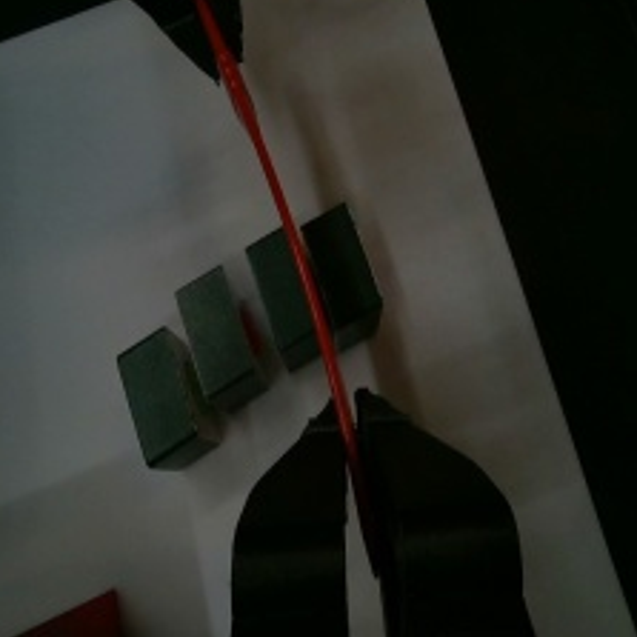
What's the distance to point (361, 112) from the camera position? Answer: 0.215 m
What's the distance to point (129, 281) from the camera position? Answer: 0.206 m
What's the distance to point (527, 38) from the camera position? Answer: 0.218 m
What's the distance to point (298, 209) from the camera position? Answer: 0.206 m
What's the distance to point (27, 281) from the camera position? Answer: 0.212 m
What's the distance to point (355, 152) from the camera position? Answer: 0.210 m
